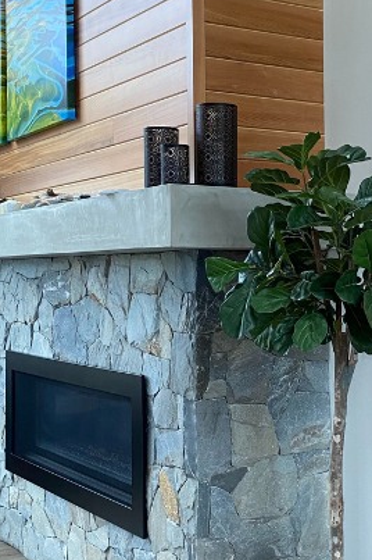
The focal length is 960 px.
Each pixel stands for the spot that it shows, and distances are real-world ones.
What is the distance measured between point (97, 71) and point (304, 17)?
2.79 ft

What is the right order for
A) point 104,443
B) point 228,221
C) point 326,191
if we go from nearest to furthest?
1. point 326,191
2. point 228,221
3. point 104,443

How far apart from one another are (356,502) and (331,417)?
0.97 ft

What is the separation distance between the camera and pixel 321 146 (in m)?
3.16

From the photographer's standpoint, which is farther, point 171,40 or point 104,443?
point 104,443

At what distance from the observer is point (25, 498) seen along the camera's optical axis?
4274 millimetres

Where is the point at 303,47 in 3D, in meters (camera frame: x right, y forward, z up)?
(0.38, 3.11, 0.76)

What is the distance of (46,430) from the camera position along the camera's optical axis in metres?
4.12

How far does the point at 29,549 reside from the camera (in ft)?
13.9

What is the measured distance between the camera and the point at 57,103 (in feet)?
12.6

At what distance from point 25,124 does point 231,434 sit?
1.86 metres

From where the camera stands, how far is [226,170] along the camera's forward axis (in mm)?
2840

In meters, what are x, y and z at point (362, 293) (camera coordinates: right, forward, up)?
(0.44, 2.36, -0.03)

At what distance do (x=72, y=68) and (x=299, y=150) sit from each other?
1.47 metres

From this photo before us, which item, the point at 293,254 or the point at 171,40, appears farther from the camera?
the point at 171,40

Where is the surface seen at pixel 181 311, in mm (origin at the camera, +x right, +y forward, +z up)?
(-14, 2959, -98)

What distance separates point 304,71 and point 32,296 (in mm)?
1666

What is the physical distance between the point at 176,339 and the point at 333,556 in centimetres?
81

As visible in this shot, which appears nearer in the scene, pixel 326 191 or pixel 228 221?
pixel 326 191

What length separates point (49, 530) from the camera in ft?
13.1

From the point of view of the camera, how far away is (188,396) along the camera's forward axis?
2.93m

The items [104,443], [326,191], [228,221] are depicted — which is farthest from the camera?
[104,443]

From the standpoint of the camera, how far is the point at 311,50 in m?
3.12
